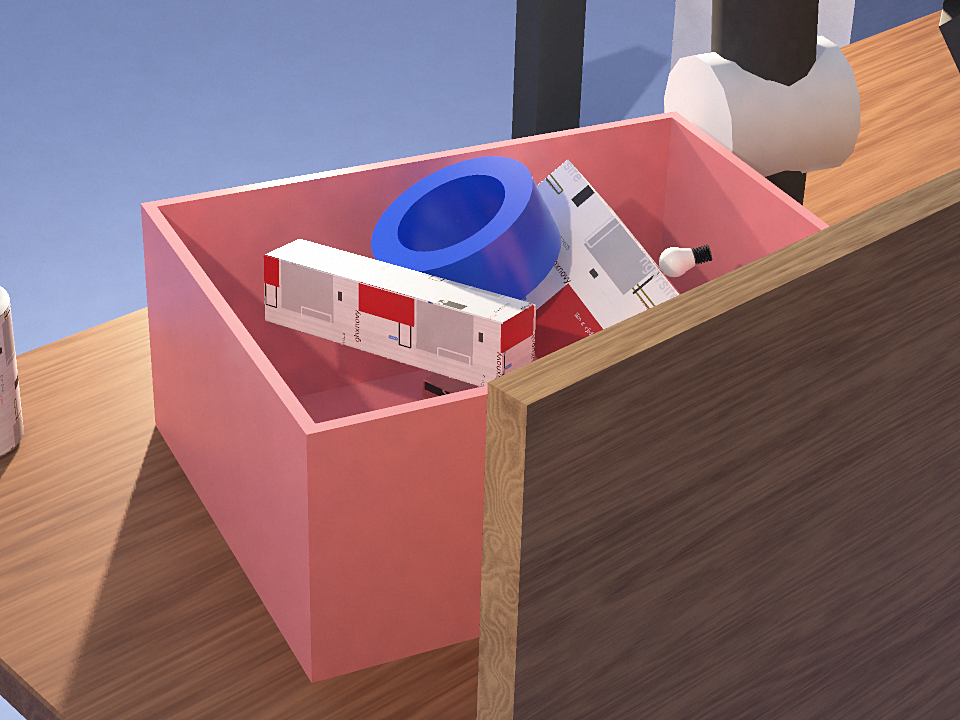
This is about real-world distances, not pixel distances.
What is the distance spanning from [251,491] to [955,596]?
1.388 ft

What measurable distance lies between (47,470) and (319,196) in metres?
0.257

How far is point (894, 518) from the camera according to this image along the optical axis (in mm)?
908

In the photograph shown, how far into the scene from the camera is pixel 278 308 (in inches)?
50.21

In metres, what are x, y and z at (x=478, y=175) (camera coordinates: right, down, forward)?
(-0.001, -0.120, 1.305)

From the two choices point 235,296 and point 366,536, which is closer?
point 366,536

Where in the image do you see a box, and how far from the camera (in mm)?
(398, 312), 1219 mm

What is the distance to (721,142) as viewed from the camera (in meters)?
1.445

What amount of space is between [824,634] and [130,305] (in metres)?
2.041

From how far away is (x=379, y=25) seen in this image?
378.5 cm

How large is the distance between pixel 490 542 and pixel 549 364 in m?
0.071

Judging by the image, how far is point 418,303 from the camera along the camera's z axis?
1208mm

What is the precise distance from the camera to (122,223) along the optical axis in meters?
3.049

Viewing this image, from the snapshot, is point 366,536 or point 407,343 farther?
point 407,343

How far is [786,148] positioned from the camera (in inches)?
57.30

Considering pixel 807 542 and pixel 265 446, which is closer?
pixel 807 542

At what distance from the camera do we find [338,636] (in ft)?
3.745

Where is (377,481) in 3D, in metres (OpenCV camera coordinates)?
(-0.056, 0.067, 1.100)
